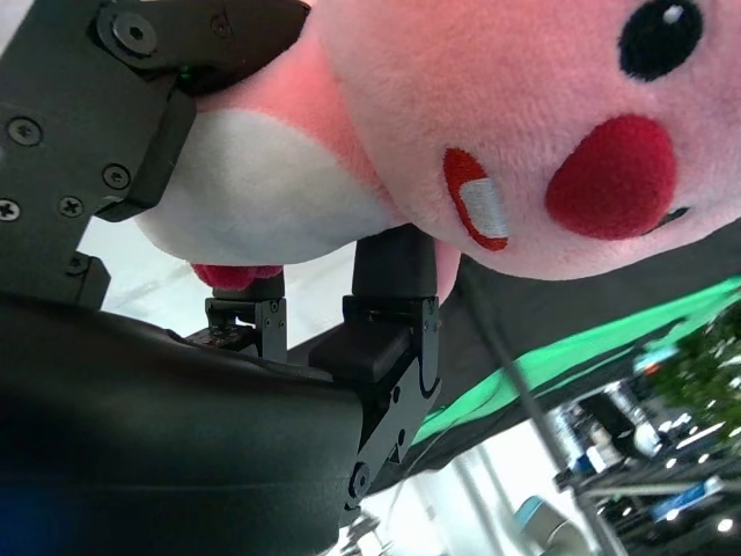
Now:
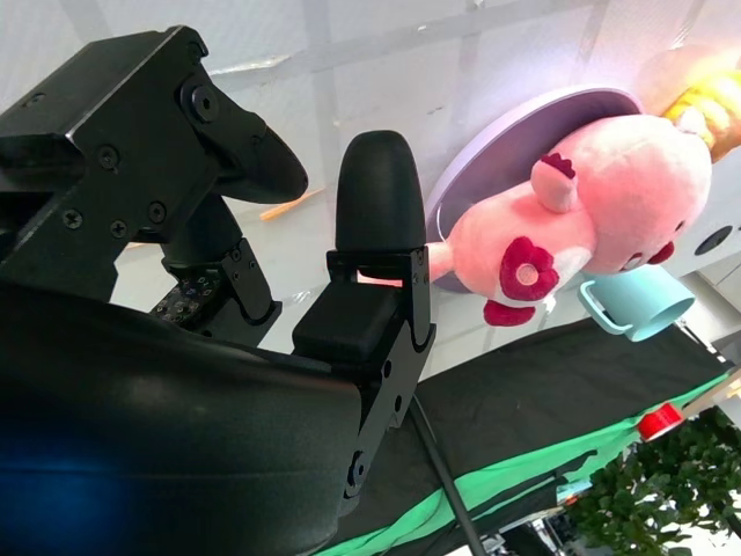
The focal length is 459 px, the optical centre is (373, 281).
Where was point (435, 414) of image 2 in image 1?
[492, 289]
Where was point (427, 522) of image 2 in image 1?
[489, 402]
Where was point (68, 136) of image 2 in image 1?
moved
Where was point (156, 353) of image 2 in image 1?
on the gripper
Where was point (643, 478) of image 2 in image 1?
[731, 341]
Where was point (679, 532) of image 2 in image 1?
out of view
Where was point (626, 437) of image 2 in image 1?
[724, 300]
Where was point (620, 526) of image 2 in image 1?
[702, 386]
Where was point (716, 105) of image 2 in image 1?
out of view
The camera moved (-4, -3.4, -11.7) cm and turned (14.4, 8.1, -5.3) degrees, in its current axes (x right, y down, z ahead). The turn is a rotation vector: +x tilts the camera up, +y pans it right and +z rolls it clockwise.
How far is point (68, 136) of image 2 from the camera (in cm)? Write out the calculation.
In image 1: it moved, so can't triangulate
Estimated depth: about 6.3 cm
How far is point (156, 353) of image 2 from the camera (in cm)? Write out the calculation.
In image 1: it moves with the camera, so can't triangulate
Estimated depth: about 6.0 cm
